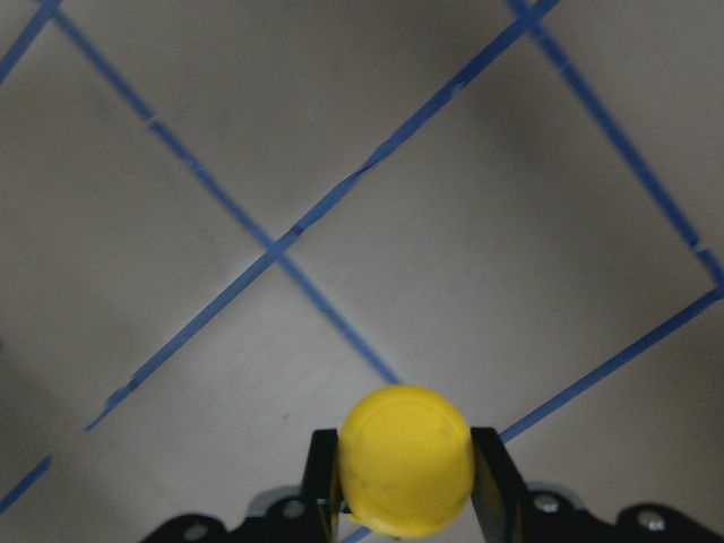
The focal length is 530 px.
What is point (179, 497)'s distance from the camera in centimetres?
49.1

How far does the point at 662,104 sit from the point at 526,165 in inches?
3.73

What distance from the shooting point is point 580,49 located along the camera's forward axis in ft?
1.134

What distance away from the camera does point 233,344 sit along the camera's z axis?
0.438m

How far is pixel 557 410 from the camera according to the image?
42.6 centimetres

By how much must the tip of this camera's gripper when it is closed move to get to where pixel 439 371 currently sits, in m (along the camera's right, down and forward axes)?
(0.049, 0.023, 0.266)

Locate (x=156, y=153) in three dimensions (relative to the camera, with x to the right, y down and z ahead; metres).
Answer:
(-0.156, -0.089, 0.396)

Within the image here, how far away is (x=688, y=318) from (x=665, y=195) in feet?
0.320

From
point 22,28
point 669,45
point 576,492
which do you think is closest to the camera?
point 669,45

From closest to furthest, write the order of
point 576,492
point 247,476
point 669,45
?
point 669,45 < point 576,492 < point 247,476

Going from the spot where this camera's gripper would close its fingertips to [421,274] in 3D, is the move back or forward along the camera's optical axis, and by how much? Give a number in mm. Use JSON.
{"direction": "forward", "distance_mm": 243}

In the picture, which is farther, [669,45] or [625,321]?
[625,321]

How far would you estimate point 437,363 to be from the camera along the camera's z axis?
0.424 m

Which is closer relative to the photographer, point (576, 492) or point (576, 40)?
point (576, 40)

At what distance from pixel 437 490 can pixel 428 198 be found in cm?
26.6

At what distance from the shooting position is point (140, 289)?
431 millimetres

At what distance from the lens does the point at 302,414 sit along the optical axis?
17.76 inches

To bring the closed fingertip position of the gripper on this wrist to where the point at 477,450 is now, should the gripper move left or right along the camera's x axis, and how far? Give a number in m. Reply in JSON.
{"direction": "right", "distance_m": 0.020}

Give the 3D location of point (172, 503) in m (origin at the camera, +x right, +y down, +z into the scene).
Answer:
(-0.180, 0.219, 0.494)

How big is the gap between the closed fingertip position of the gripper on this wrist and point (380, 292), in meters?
0.254

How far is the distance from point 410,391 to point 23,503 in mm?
532

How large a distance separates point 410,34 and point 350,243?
0.152 metres

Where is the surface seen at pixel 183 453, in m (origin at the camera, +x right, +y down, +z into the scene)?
(-0.163, 0.164, 0.476)

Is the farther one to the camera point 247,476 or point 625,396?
point 247,476

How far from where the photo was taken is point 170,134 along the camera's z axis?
0.391m

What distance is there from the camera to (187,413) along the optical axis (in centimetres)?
46.3

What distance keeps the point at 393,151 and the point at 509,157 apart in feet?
0.270
